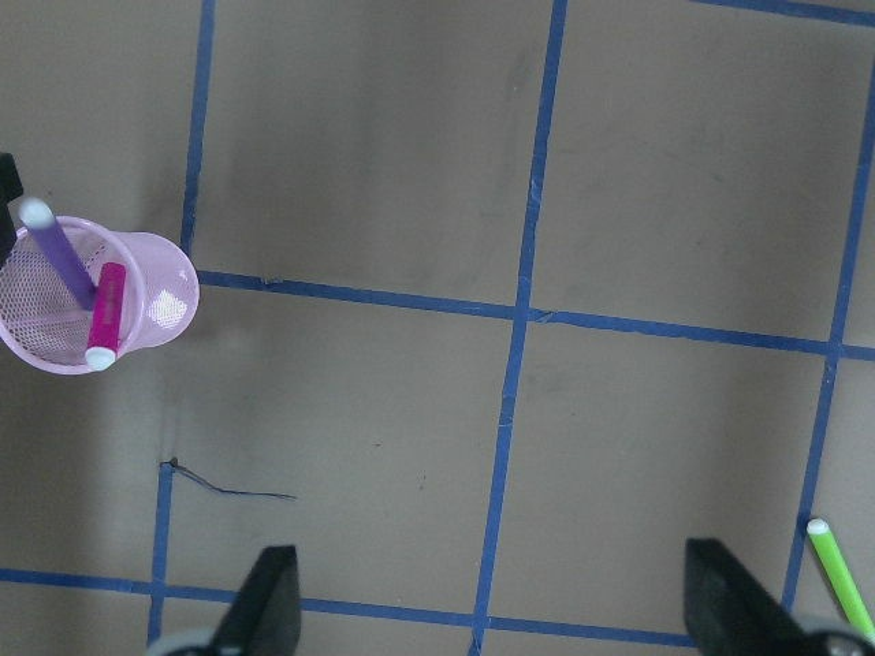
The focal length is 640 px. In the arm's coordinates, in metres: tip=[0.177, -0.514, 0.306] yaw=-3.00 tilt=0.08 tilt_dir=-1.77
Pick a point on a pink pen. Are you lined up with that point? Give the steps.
Pink pen: at (101, 354)
Going straight down, the gripper lands at: (446, 392)
Gap right in the image ≈ -0.195 m
Gap up in the image ≈ 0.041 m
Image right, in the arm's axes = (cos(yaw), sin(yaw)) = (cos(-3.00), sin(-3.00)) = (-0.990, -0.141)
Image up, in the arm's axes = (-sin(yaw), cos(yaw)) = (0.141, -0.990)
Move = gap right × image right + gap up × image up = -0.195 × (-0.990, -0.141) + 0.041 × (0.141, -0.990) = (0.199, -0.013) m
Goal = tip + move = (0.177, -0.514) + (0.199, -0.013) = (0.376, -0.527) m
Length of the move = √(0.199² + (-0.013)²) = 0.199 m
Lined up (within 0.02 m)? 0.199 ≥ 0.02, so no
